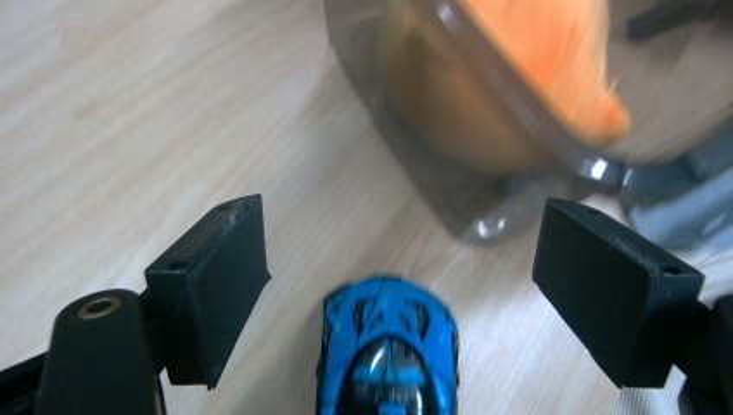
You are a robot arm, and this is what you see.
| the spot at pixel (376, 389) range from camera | 165 mm. |
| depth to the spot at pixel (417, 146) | 246 mm. |
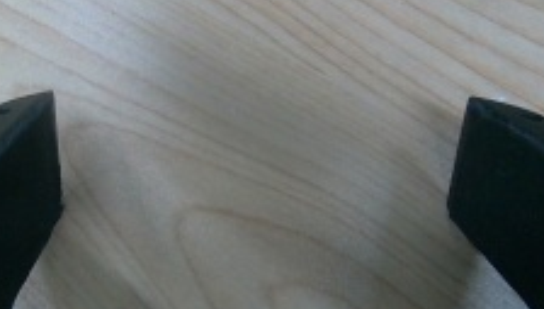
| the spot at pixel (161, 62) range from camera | 114 mm. |
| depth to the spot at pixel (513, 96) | 120 mm. |
